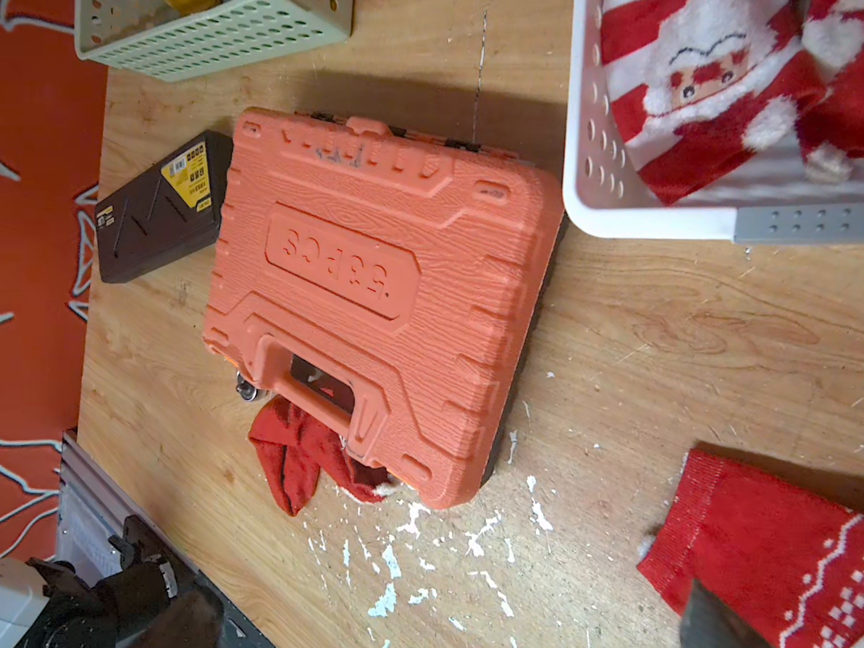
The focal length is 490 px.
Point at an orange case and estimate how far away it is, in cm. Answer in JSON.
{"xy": [387, 239], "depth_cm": 29.6}
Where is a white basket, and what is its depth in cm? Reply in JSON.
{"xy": [282, 16], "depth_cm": 34.8}
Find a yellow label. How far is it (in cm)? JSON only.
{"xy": [185, 173], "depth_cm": 47.1}
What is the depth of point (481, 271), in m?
0.261
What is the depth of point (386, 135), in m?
0.298
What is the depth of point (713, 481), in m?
0.242
